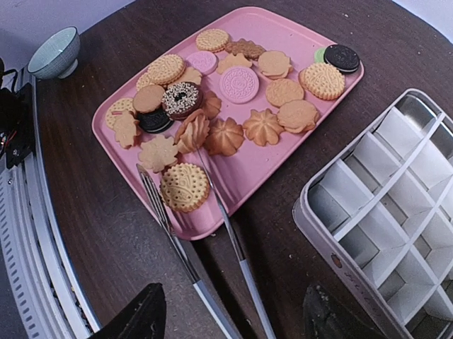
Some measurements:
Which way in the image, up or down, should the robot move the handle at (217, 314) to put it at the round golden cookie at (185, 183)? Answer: up
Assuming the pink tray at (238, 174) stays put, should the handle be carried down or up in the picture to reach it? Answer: up
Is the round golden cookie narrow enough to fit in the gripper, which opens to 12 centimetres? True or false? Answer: true
